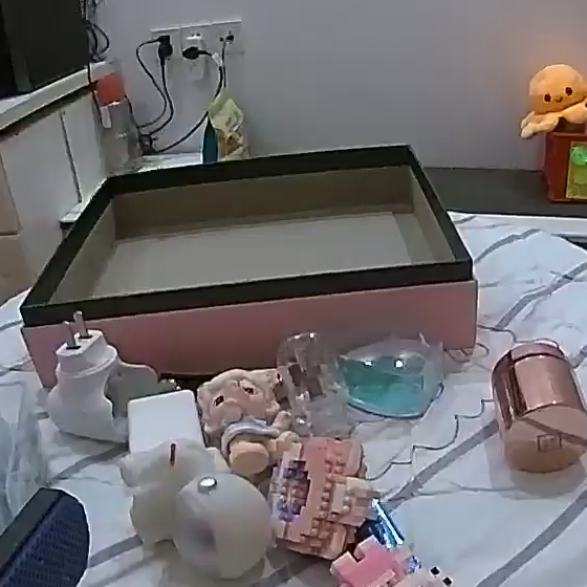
<question>Which way, left or right, is the correct direction to pan the camera to centre the rose-gold metal jar located at x=538, y=407?</question>
<answer>right</answer>
<question>Measuring sideways from the rose-gold metal jar located at x=538, y=407, which edge of the frame, right or left, could a ruler reach in the shortest distance?</question>
<answer>right</answer>
